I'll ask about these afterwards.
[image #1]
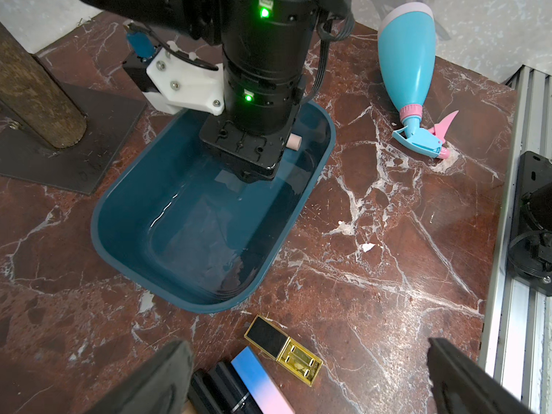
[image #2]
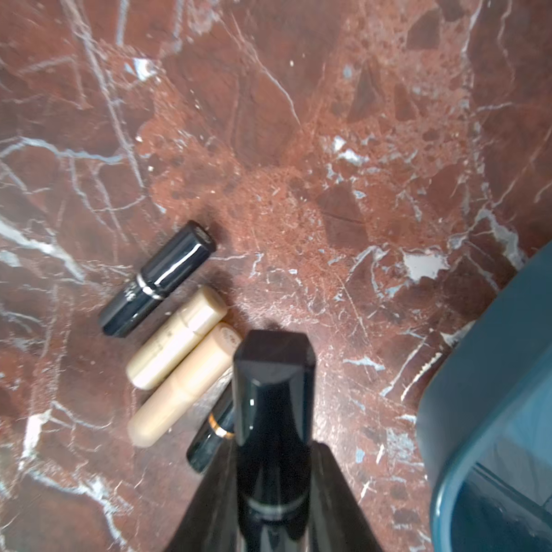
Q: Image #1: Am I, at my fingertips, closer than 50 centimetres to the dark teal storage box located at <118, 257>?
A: Yep
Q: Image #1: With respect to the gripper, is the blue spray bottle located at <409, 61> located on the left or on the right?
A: Right
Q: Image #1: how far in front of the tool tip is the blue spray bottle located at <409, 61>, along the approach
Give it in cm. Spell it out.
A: Thirty-four centimetres
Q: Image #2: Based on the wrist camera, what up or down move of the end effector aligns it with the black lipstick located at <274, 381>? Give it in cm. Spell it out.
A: Up four centimetres
